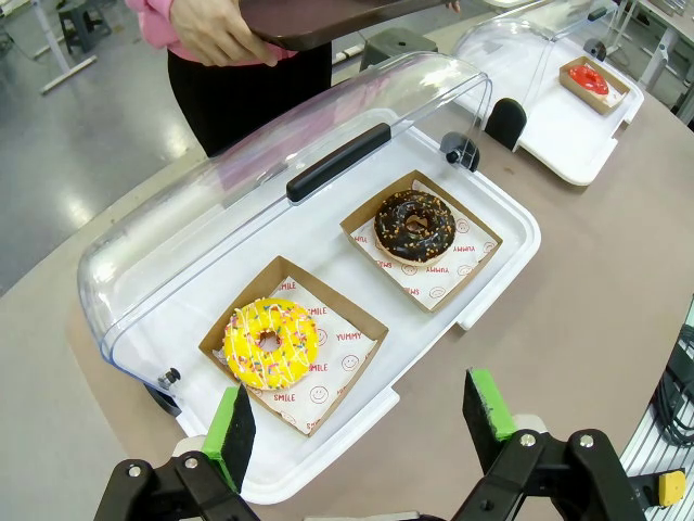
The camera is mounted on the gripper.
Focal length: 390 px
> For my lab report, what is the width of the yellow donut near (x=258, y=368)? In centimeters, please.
about 9.1 cm
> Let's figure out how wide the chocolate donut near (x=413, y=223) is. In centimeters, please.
about 9.1 cm
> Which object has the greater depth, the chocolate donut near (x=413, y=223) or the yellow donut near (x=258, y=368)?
the chocolate donut
